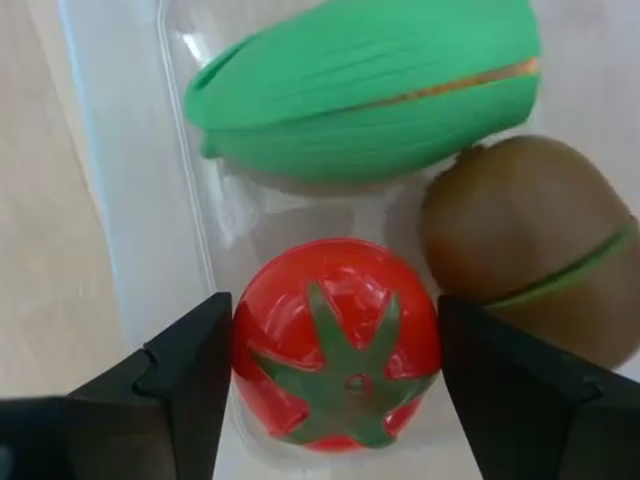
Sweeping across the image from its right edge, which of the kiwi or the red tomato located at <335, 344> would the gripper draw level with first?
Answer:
the kiwi
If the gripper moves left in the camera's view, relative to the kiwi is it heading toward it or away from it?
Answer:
away from it
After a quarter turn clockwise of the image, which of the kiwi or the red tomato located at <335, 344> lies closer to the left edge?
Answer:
the red tomato
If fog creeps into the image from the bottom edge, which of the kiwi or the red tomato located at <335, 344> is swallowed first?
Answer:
the red tomato
